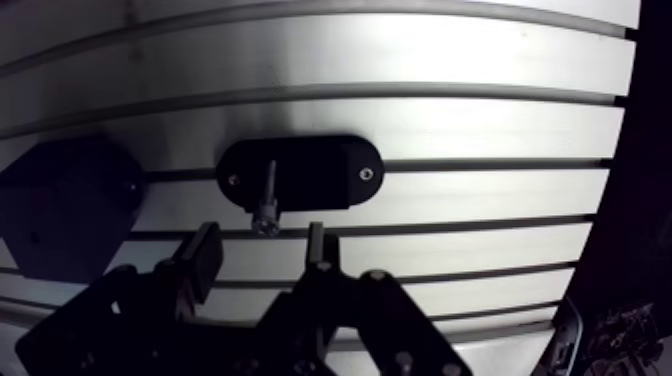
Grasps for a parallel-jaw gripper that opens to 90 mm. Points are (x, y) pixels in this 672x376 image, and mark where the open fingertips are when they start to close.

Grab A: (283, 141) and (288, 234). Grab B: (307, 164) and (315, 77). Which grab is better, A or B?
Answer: A

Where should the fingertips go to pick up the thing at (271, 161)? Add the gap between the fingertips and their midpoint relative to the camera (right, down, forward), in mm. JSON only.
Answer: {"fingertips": [[334, 105], [342, 224]], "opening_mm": 83, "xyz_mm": [4, -18, 237]}

